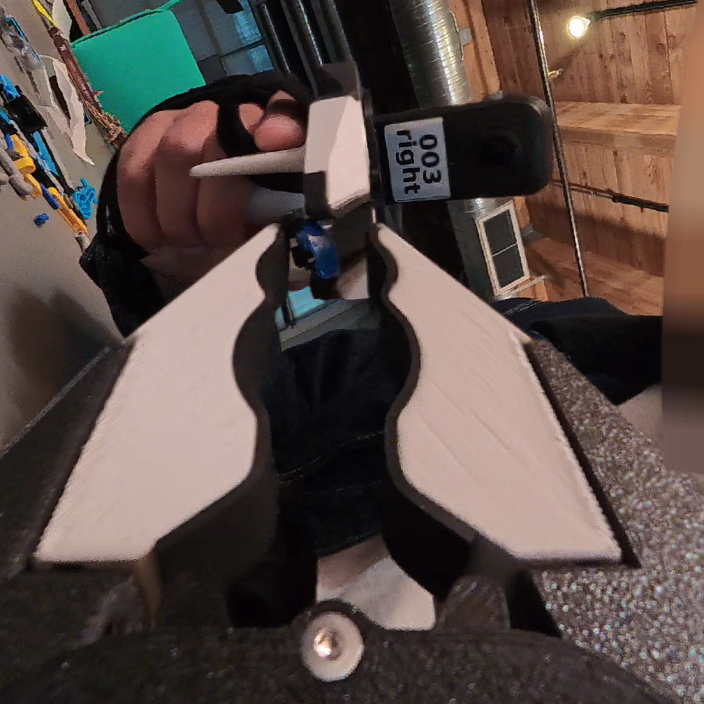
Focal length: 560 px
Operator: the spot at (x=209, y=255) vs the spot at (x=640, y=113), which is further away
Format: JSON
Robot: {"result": "spot at (x=640, y=113)"}
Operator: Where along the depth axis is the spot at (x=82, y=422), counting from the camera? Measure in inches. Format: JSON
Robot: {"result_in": 3.2}
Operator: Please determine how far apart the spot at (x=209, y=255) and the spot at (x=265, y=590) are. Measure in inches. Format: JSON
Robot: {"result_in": 7.9}
